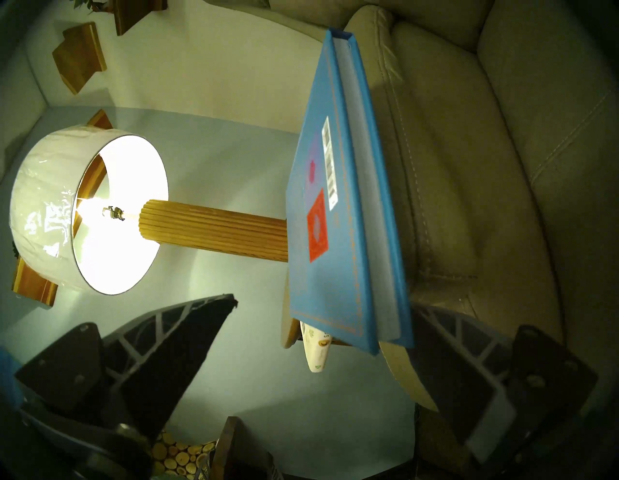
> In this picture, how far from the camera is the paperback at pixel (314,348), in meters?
Estimated at 0.227m.
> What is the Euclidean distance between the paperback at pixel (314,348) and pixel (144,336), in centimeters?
18.8cm
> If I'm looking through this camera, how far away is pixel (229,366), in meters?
Looks like 0.820m.
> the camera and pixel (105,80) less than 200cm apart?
yes
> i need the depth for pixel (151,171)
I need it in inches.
Around 29.7in.
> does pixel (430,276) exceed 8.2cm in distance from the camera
yes
